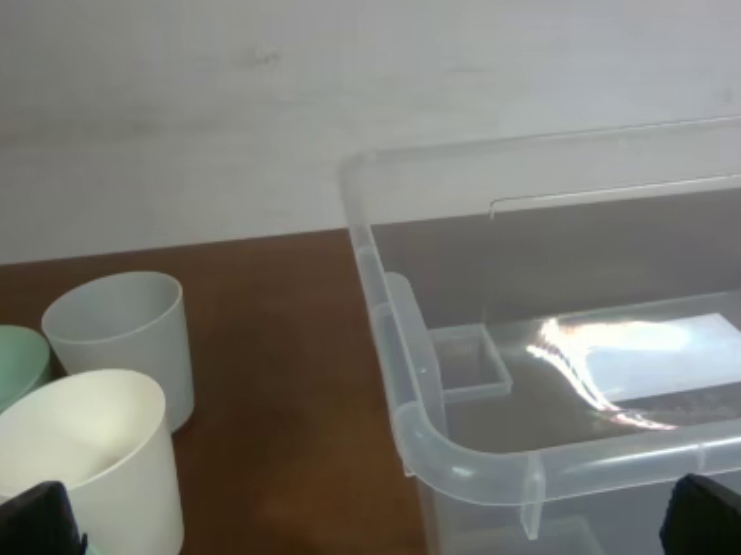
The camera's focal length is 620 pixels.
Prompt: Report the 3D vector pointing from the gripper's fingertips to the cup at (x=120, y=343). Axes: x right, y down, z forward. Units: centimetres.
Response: (-13.4, -0.8, 22.7)

